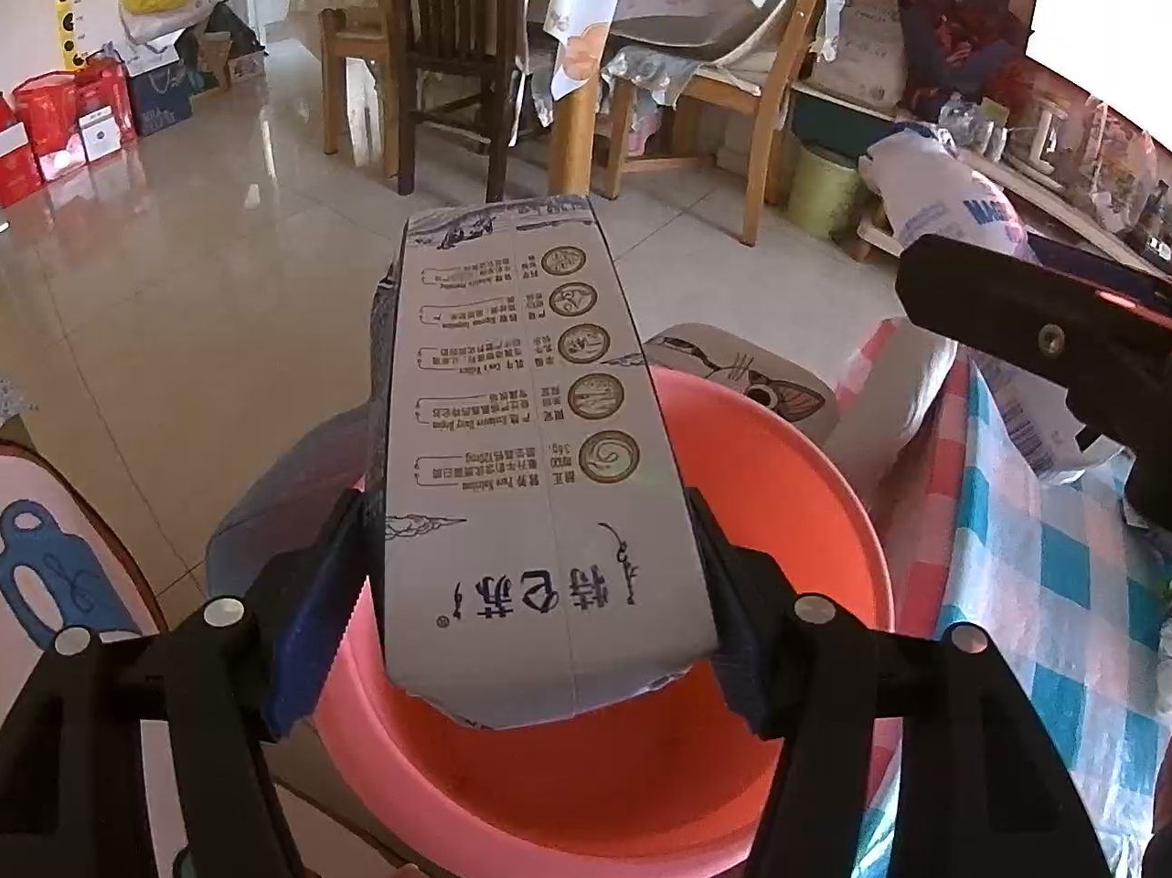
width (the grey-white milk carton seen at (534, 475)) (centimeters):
5.4
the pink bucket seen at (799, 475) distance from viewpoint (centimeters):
22.6
